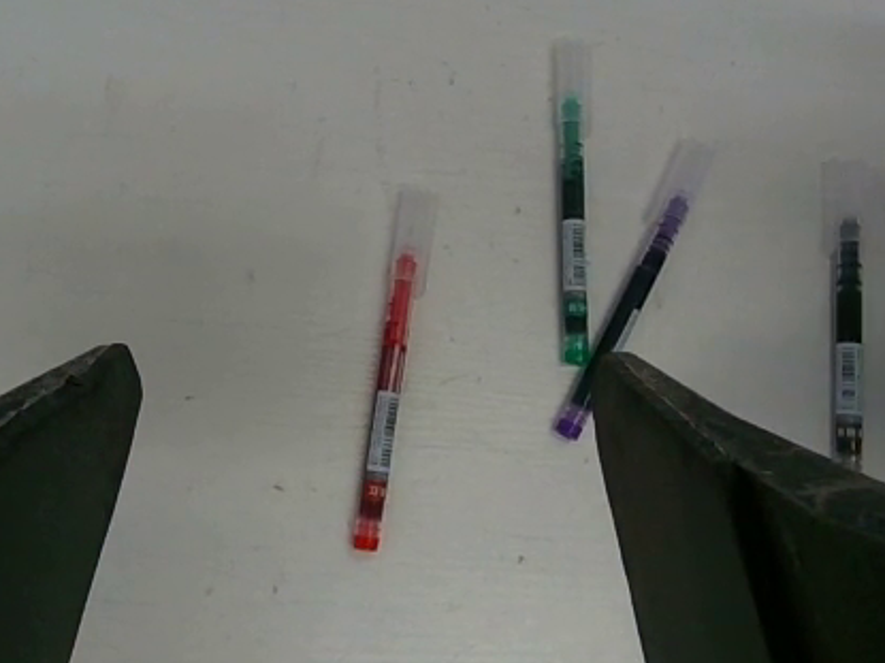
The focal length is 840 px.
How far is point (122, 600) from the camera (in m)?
0.29
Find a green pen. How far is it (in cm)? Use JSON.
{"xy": [570, 58], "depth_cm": 36.5}
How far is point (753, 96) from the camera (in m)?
0.38
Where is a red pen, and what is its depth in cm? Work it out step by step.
Pixel: (414, 222)
Edges: (370, 551), (418, 190)
Size in the image = sqrt((418 - 370)**2 + (551 - 190)**2) = 364 px
Actual size ~ 14.2 cm
Depth = focal length * actual size / size in the image = 840 * 14.2 / 364 = 32.8 cm
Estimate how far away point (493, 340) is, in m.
0.33
